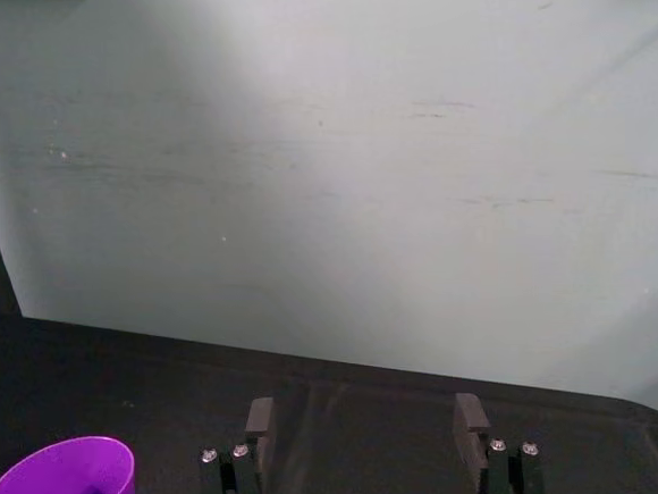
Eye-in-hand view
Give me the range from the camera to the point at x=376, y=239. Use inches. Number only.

29.6

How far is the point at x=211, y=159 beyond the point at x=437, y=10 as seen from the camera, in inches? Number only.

5.5

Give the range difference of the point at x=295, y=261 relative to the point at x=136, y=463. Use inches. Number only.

17.2

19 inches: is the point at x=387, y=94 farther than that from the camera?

Yes

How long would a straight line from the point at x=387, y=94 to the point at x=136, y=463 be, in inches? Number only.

22.7

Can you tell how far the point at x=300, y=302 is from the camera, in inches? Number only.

32.1

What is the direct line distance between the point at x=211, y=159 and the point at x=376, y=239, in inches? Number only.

12.4

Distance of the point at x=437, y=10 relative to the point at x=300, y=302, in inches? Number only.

20.4

